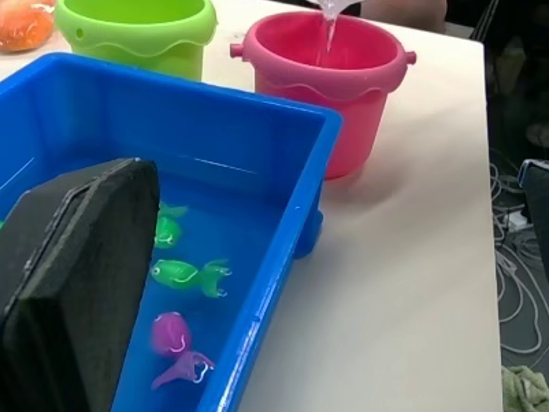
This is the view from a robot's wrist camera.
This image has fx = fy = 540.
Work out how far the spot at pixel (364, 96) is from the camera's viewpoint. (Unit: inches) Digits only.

13

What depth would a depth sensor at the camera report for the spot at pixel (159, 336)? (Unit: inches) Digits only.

9

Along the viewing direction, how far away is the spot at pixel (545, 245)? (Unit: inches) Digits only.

4

